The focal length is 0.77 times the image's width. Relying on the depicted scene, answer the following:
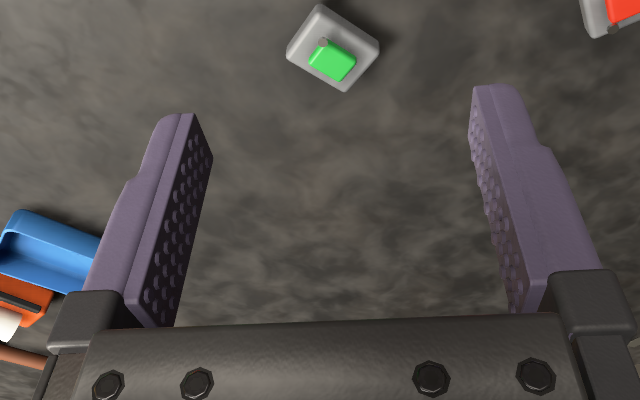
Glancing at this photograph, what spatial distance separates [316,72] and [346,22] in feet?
0.122

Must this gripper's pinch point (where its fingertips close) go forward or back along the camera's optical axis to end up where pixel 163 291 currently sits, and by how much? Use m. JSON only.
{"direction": "back", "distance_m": 0.028}

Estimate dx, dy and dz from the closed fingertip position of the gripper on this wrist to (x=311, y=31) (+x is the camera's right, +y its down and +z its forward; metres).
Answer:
(-0.009, -0.084, 0.176)

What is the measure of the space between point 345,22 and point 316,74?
3.8 cm

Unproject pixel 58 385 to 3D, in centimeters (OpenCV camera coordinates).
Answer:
(-4.2, 3.0, 8.0)

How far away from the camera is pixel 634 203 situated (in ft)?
1.437

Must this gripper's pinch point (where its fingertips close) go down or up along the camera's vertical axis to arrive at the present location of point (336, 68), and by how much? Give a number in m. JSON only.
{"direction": "up", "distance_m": 0.064}

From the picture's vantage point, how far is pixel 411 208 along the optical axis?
453mm

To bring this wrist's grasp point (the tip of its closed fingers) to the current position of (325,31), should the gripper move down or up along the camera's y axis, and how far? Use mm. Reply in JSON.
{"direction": "up", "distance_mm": 84}

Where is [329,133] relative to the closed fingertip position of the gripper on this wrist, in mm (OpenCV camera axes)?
(4, -32, 260)

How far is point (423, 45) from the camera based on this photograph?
32.8 cm

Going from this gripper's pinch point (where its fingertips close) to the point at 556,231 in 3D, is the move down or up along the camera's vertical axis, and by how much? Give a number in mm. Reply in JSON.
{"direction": "down", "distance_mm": 25}

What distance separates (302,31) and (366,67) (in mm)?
48

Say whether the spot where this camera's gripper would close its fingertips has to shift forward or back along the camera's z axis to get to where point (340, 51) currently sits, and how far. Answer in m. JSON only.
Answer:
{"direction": "forward", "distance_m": 0.179}

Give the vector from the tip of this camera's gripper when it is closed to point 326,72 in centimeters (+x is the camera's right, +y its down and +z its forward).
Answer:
(0.1, -6.2, 18.9)

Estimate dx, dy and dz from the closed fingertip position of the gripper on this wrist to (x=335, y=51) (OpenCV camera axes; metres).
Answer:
(0.006, -0.072, 0.178)

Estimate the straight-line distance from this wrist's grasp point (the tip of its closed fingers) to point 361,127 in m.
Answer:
0.258

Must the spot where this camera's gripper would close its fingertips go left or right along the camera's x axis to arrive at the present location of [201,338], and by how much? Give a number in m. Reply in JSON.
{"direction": "left", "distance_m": 0.021}

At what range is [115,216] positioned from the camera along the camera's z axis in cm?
10.5

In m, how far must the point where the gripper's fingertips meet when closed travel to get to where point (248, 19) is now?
0.218
